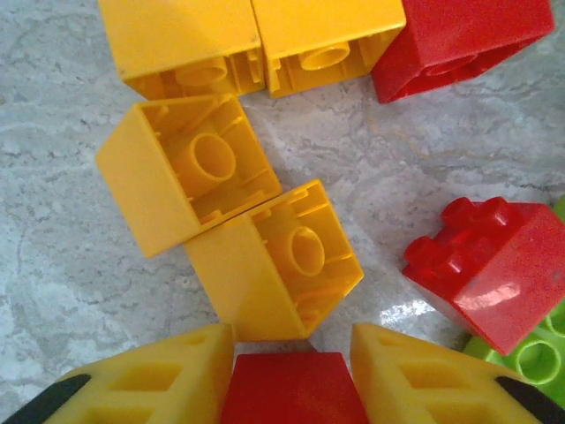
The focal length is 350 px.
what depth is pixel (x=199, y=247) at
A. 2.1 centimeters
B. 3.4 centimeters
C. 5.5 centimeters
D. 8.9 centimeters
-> D.
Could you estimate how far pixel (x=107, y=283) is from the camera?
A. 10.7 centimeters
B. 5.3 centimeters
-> A.
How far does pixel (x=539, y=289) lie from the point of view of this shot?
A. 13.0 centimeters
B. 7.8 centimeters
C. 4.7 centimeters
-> B.
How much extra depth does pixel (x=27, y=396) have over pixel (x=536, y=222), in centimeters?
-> 2.9 centimeters
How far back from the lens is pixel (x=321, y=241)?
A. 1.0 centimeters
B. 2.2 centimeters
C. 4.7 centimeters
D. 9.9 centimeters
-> D.
